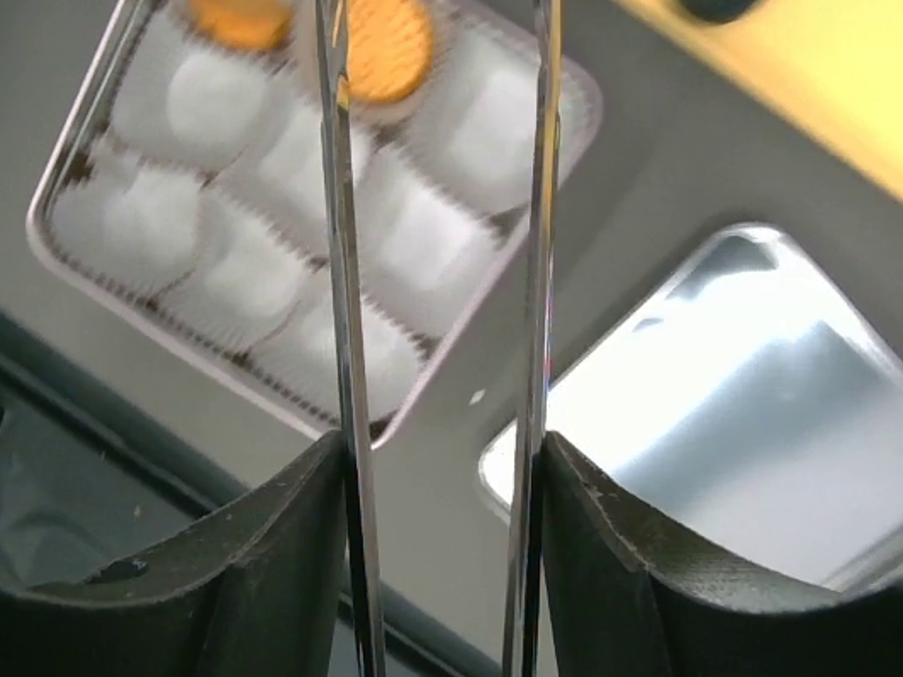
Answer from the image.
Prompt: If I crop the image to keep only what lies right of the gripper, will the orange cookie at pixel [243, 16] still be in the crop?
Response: no

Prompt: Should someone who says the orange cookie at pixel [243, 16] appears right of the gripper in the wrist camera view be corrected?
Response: yes

